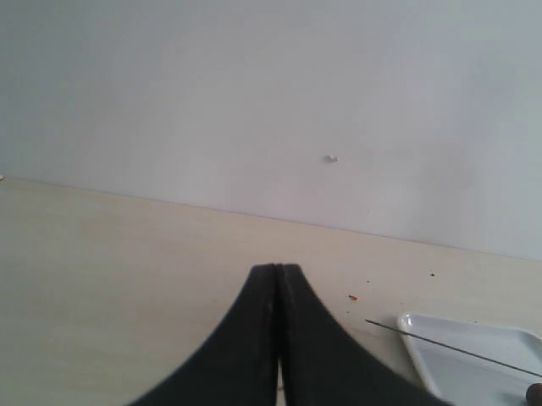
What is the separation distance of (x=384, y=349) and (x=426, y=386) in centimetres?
5.7

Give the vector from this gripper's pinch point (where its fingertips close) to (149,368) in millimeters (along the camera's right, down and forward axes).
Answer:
(-109, 133, 256)

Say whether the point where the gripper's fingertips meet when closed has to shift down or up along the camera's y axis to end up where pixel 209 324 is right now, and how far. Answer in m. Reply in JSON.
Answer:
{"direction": "down", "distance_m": 0.117}

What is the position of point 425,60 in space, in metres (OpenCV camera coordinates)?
(0.229, -0.181, 0.616)

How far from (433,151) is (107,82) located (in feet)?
1.695

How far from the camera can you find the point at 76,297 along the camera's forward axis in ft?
1.461

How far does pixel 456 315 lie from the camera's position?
54.7cm

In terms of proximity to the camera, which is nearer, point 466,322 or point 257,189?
point 466,322

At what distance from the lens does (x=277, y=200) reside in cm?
70.9

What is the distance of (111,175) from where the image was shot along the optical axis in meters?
0.683

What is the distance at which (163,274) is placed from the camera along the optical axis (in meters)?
0.512

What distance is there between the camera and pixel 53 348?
37.7 cm

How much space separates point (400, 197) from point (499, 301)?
8.27 inches

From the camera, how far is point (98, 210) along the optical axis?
63.8 cm

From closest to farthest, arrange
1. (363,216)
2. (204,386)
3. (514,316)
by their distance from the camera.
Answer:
(204,386), (514,316), (363,216)

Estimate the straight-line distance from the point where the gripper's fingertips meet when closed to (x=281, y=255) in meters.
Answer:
0.497

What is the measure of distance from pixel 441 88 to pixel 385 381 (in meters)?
0.644

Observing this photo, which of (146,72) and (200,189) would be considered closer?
(146,72)

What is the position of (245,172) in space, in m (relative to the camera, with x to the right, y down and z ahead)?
(-0.040, -0.018, 0.686)

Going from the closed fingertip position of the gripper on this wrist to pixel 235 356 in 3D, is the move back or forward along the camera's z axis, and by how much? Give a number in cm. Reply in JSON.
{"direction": "back", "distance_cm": 4.7}

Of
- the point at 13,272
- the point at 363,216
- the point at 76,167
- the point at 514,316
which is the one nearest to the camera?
the point at 13,272

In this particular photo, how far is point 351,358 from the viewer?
71 millimetres

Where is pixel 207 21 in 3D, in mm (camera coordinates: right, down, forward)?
(-86, -227, 586)

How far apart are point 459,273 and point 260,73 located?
440 millimetres

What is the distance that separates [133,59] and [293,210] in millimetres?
346

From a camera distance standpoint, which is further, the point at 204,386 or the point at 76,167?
the point at 76,167

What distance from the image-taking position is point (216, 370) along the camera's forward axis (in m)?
0.068
